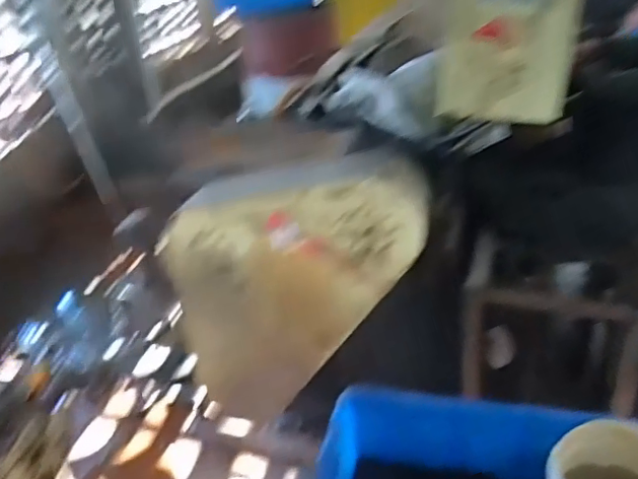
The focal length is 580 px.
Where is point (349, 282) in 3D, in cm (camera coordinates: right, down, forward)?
(6.5, 9.3, 124.0)

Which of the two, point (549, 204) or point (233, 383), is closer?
point (233, 383)

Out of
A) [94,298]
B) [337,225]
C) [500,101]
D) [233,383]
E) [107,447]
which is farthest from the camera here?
[94,298]

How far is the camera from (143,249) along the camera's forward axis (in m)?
2.027

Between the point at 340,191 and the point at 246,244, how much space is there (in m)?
0.280

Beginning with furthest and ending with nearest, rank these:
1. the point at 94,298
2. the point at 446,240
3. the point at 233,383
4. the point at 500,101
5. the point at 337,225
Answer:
the point at 94,298, the point at 233,383, the point at 446,240, the point at 337,225, the point at 500,101

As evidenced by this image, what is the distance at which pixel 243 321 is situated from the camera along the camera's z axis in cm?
139.7

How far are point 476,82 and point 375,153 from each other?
0.296 metres

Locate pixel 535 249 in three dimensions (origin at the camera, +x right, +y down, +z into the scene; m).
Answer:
(0.799, 0.036, 2.139)

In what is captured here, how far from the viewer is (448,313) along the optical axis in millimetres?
1322

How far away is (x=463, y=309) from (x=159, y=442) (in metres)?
1.007

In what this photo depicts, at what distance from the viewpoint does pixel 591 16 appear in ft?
6.656

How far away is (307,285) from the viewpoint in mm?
1270

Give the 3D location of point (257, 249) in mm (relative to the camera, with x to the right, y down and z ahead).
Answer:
(-136, 21, 1265)

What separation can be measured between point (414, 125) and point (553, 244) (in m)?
1.032

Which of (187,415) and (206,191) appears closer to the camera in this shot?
(206,191)

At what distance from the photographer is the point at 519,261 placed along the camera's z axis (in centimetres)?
221.1

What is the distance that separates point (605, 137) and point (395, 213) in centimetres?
91.1

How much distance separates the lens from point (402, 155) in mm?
1181

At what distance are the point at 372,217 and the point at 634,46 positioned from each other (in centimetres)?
88.0

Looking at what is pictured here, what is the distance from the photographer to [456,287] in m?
1.337

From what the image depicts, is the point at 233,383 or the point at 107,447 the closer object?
the point at 233,383

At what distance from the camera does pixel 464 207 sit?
1322mm
